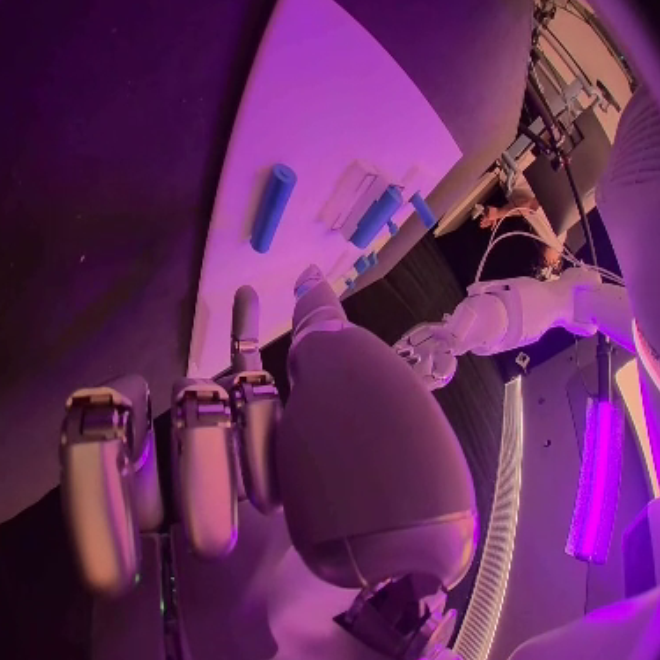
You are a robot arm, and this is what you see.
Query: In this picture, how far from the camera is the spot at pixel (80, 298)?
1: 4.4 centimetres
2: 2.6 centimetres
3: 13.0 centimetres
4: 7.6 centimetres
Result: 4
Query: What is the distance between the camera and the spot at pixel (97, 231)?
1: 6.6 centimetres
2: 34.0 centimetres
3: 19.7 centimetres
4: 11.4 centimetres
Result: 1
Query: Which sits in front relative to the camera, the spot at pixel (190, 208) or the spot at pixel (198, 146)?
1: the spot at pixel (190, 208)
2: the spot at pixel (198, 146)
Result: 2
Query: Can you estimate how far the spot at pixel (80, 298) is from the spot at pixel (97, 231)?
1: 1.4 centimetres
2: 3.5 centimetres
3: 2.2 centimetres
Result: 2
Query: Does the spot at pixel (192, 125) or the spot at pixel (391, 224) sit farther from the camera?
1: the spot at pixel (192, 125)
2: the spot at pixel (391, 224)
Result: 2
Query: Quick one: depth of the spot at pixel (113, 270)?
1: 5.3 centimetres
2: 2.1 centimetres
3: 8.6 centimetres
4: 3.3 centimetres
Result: 3
